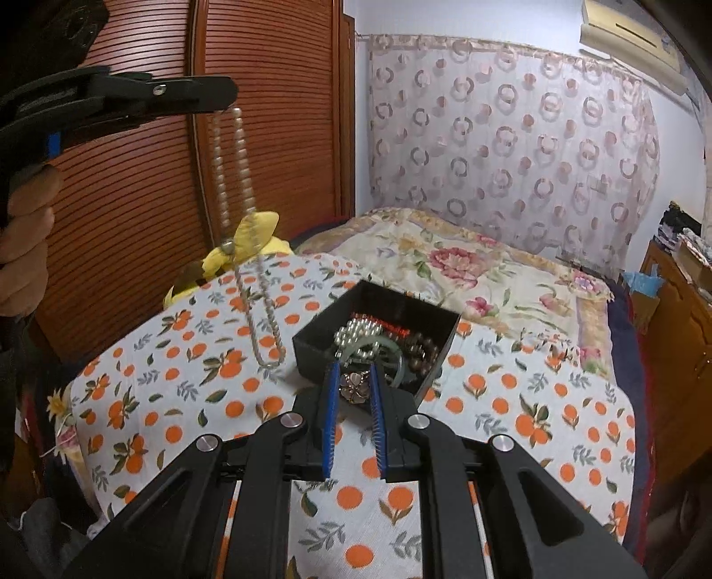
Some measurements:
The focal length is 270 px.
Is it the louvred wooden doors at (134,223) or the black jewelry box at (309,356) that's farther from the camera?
I think the louvred wooden doors.
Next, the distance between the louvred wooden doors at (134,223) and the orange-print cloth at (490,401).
About 93.6 cm.
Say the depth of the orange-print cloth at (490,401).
About 25.2 cm.
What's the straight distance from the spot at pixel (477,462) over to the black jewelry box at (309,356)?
My estimate is 20.4 cm.
